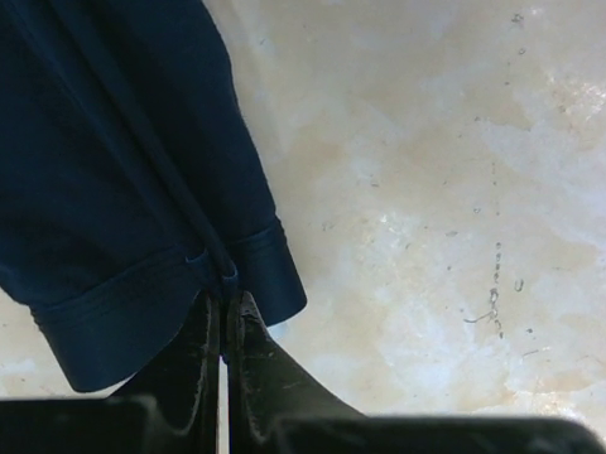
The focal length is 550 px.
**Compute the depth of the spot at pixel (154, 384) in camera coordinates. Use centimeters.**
~8.0 centimeters

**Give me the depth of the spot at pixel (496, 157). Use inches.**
~6.6 inches

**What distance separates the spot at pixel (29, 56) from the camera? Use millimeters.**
~141 millimeters

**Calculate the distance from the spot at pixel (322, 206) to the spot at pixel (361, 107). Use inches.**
~1.2 inches

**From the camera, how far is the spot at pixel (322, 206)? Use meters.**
~0.171 meters

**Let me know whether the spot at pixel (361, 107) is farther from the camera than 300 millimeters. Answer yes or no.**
No

